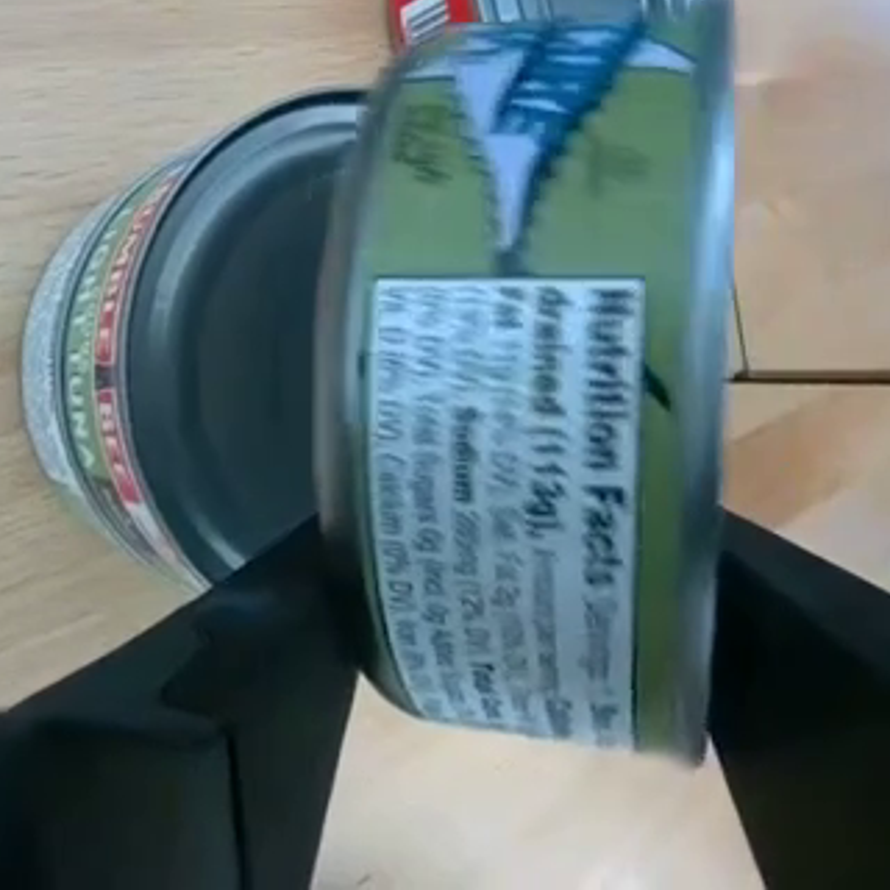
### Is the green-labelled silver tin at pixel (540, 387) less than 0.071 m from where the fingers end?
yes

